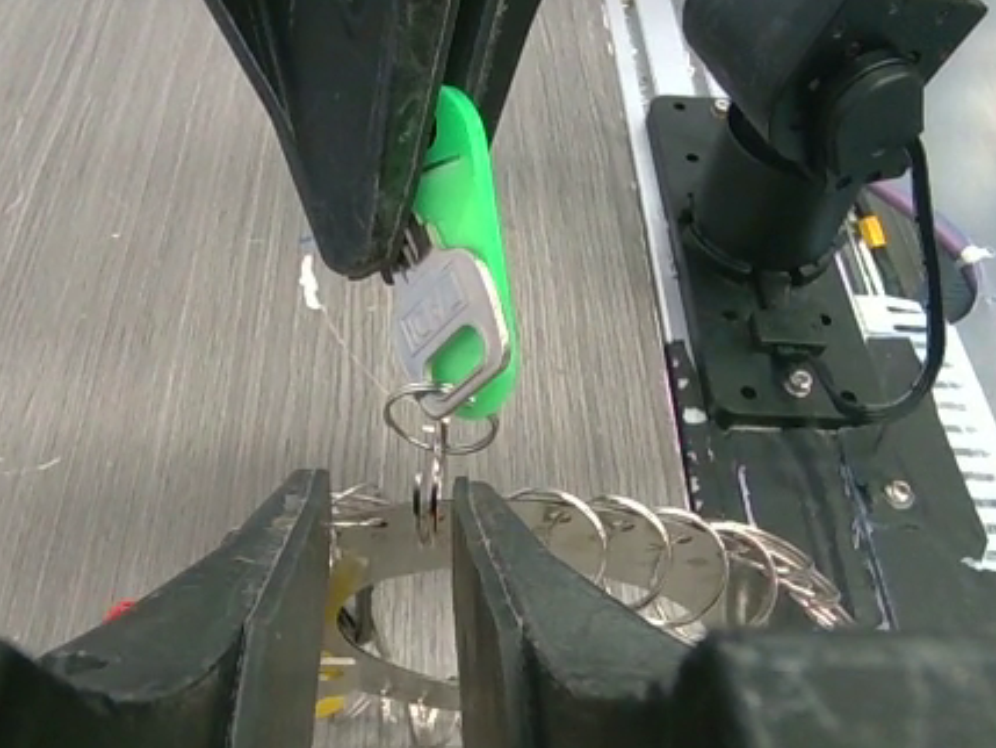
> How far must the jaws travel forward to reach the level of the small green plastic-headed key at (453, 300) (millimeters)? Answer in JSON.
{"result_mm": 9}
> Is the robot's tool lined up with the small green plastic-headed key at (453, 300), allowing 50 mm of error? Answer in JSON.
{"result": true}
